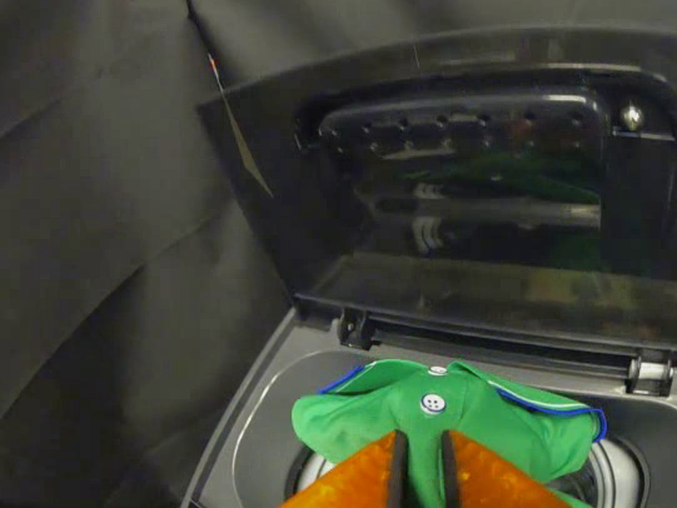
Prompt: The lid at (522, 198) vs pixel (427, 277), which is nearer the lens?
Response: It's the lid at (522, 198).

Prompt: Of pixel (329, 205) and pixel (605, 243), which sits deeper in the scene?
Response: Pixel (329, 205) is the more distant one.

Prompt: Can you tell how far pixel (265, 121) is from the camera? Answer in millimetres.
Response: About 230 millimetres from the camera.

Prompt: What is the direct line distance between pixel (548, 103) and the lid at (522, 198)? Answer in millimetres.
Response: Best guess: 61 millimetres.

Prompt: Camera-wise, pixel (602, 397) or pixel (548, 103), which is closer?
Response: Looks like pixel (548, 103).

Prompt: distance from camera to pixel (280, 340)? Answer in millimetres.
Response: 328 millimetres.

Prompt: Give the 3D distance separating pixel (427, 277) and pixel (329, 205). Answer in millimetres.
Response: ~83 millimetres

